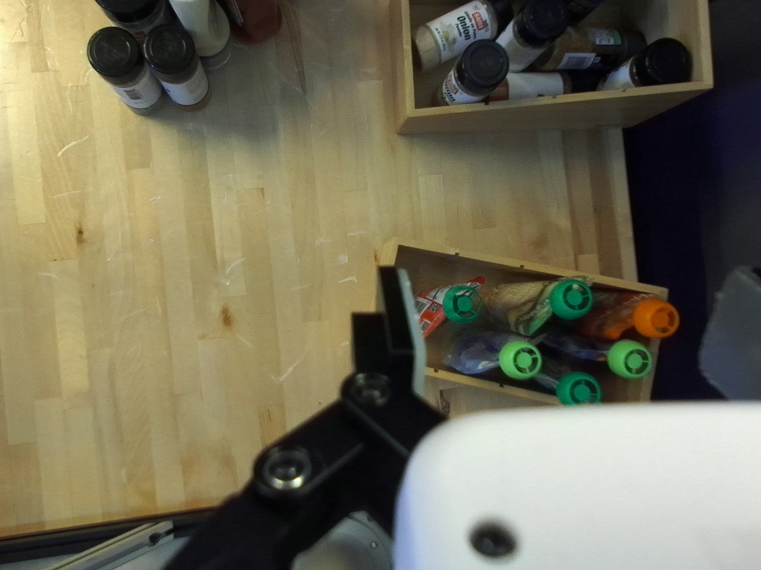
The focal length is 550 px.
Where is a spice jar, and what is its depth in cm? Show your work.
Position in the image: (169, 50)
Edge pixels: (156, 76), (199, 60)
Apparent size = sqrt((199 - 156)^2 + (76 - 60)^2) = 46 px
Actual size: about 4.1 cm
Distance = focal length * actual size / apparent size = 550 * 4.1 / 46 = 49.0 cm
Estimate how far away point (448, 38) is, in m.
0.561
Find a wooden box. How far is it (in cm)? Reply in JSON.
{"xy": [529, 111], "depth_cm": 54.7}
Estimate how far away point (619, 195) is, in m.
0.629
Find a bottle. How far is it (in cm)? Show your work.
Position in the image: (113, 52)
Edge pixels: (95, 32), (158, 102)
Apparent size = sqrt((158 - 95)^2 + (102 - 32)^2) = 94 px
Actual size: about 8.9 cm
Distance = focal length * actual size / apparent size = 550 * 8.9 / 94 = 52.1 cm
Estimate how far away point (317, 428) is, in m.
0.112
